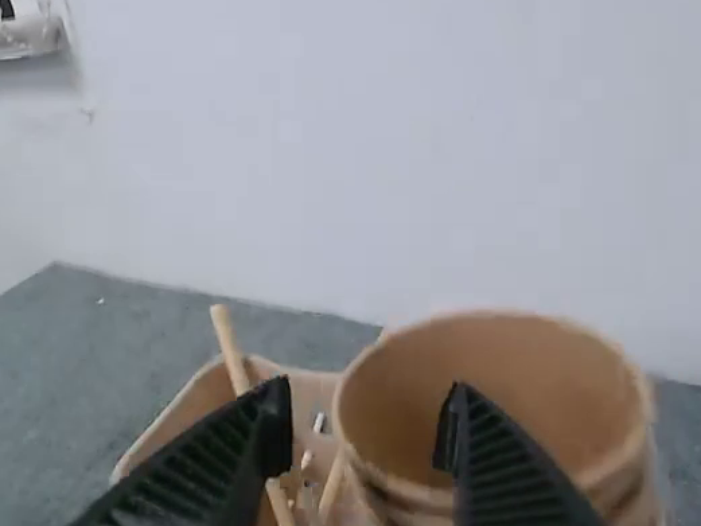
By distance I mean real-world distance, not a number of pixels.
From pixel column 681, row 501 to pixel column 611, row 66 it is 23.7 cm.
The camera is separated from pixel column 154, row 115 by 51.4 cm.
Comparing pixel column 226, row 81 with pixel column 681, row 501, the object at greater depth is pixel column 226, row 81.
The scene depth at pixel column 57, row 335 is 50.0 cm.
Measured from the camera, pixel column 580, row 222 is 40.7 cm away.
